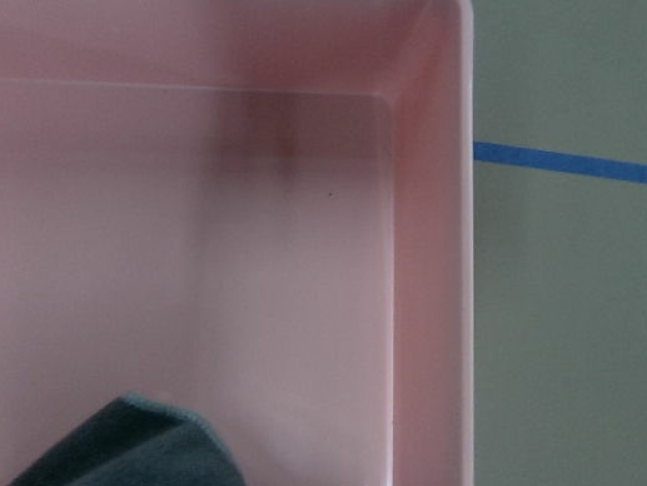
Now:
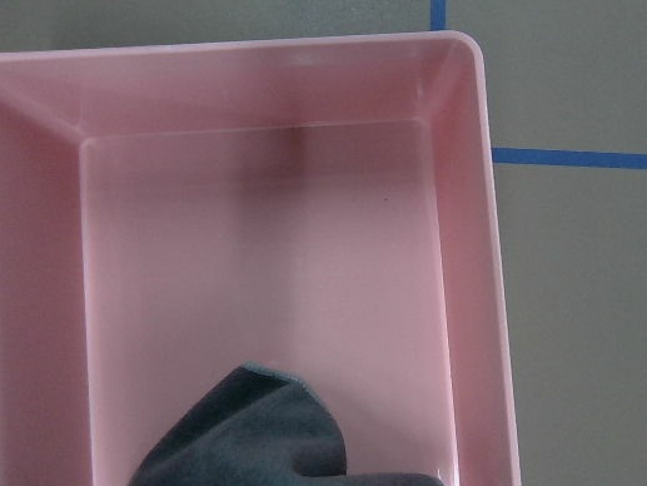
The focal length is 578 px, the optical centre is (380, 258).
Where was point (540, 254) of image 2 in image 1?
[516, 279]
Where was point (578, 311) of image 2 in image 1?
[556, 351]
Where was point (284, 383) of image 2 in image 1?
[178, 423]
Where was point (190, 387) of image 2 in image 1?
[50, 421]
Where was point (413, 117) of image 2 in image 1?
[373, 91]
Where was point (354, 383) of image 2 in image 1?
[270, 427]
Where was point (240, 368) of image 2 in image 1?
[118, 402]
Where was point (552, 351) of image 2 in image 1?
[521, 399]
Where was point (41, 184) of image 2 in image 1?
out of view
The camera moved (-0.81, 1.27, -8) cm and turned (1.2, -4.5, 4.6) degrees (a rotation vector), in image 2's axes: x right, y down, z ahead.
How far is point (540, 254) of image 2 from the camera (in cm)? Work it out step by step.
Match in image 1: (516, 279)
Lens distortion: small
With the camera's turn undone = (516, 279) rotated by (-1.2, 4.5, -4.6) degrees = (567, 279)
Disparity in x = 567 - 540 = 27 px
Pixels from centre = 567 - 380 = 187 px
Depth = (focal length · move right - pixels from centre · move ahead) / disparity = (578 · (-0.81) - 187 · (-8)) / 27 = (-468.18 - (-1496)) / 27 = 1027.82 / 27 = 38.1 cm
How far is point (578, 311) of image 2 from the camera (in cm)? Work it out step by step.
Match in image 1: (556, 351)
Lens distortion: small
With the camera's turn undone = (556, 351) rotated by (-1.2, 4.5, -4.6) degrees = (615, 350)
Disparity in y = 350 - 311 = 39 px
Pixels from centre = 350 - 258 = 92 px
Depth = (focal length · move down - pixels from centre · move ahead) / disparity = (578 · 1.27 - 92 · (-8)) / 39 = (734.06 - (-736)) / 39 = 1470.06 / 39 = 37.7 cm
